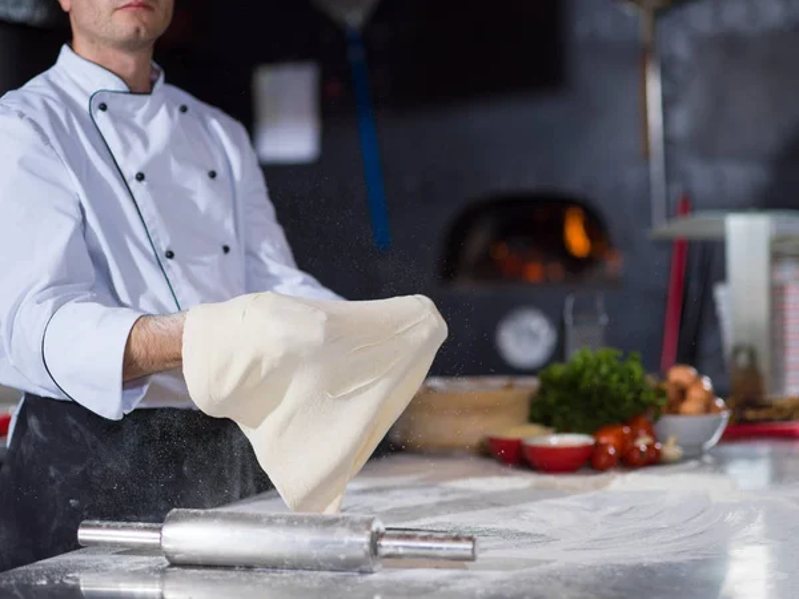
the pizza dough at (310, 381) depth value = 2.21 m
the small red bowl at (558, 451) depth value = 2.78 m
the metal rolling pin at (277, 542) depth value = 2.07 m
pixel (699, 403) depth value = 3.02 m
